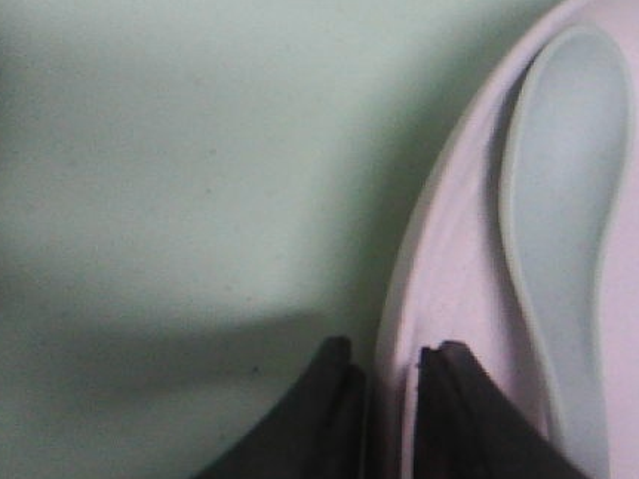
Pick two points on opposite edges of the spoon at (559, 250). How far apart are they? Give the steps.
Real size ≈ 8.8 cm
Opposite edges: (548, 424), (574, 25)
Size in the image = sqrt((574 - 548)^2 + (424 - 25)^2) = 400 px
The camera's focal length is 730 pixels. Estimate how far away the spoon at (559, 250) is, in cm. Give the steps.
Depth = focal length * real size / size in the image = 730 * 8.8 / 400 = 16.1 cm
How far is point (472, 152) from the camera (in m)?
0.154
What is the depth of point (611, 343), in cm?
17.9
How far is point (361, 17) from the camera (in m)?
0.151
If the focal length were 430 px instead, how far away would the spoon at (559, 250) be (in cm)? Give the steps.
Depth = focal length * real size / size in the image = 430 * 8.8 / 400 = 9.5 cm
